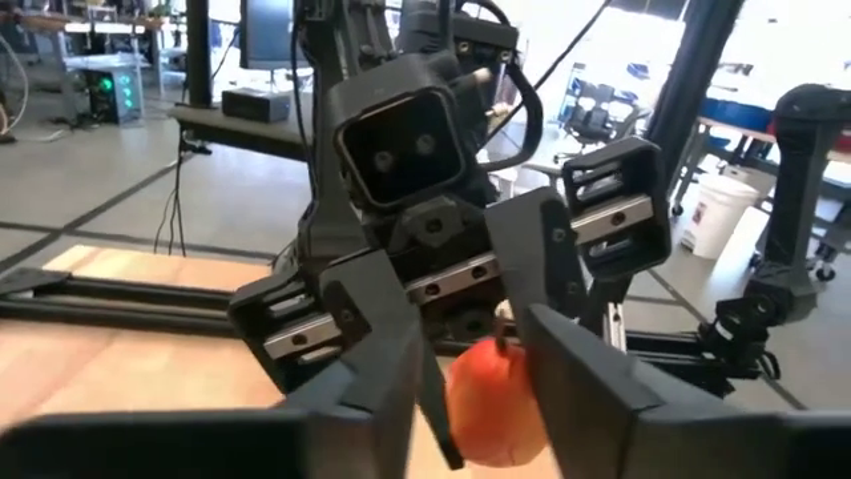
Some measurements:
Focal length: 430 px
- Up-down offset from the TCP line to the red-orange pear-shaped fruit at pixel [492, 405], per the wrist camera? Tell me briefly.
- Target offset 0.6 inches down.
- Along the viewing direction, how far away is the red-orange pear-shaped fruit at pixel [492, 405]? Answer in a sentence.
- It's 4.0 inches away.
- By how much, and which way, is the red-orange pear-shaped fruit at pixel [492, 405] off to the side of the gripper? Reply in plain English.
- 0.2 inches to the right to line up with the red-orange pear-shaped fruit at pixel [492, 405].
